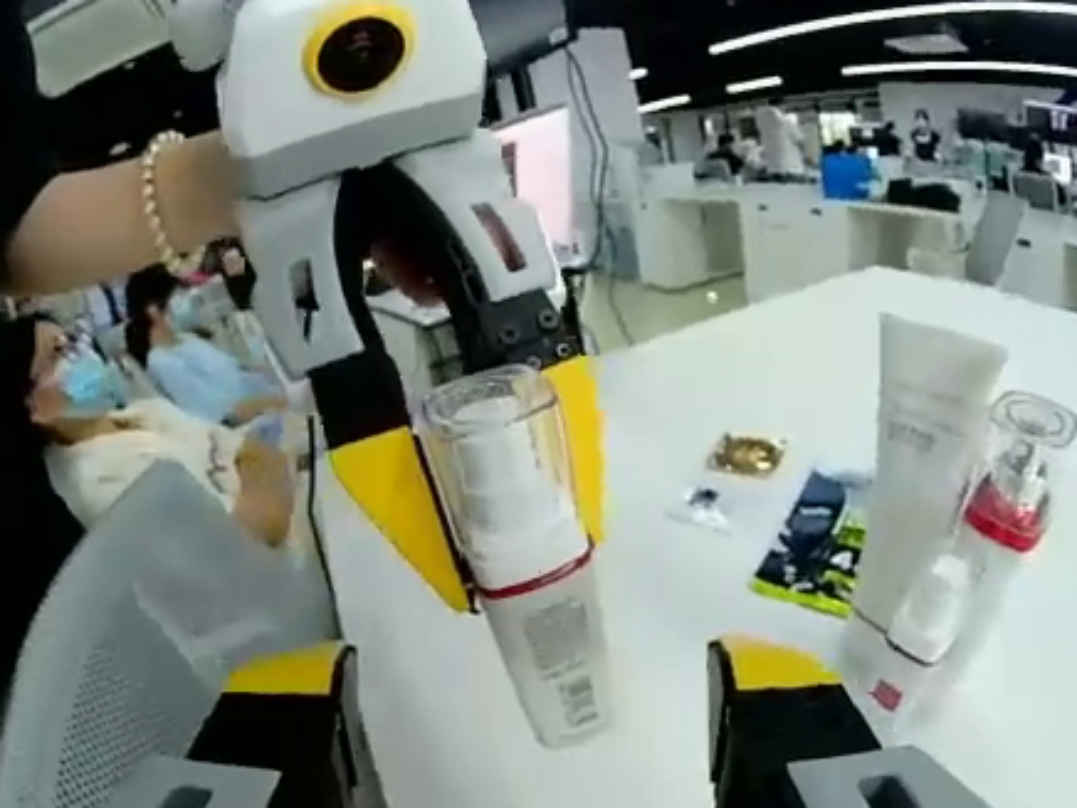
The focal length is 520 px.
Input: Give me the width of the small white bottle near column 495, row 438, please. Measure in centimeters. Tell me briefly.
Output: Somewhere near 2.6 cm.
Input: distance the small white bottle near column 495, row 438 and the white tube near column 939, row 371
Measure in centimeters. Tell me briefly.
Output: roughly 17.8 cm
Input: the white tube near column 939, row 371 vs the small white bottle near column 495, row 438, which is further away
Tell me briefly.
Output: That's the white tube.
